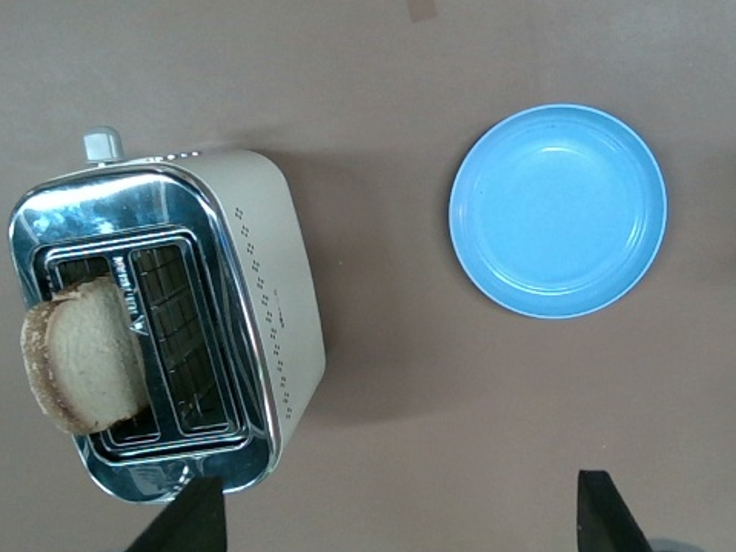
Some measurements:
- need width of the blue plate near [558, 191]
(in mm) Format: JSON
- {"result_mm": 197}
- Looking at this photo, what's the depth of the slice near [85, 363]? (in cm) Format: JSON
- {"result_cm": 39.2}
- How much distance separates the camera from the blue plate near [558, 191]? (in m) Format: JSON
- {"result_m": 0.556}
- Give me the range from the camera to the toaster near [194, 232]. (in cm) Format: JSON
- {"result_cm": 39.3}
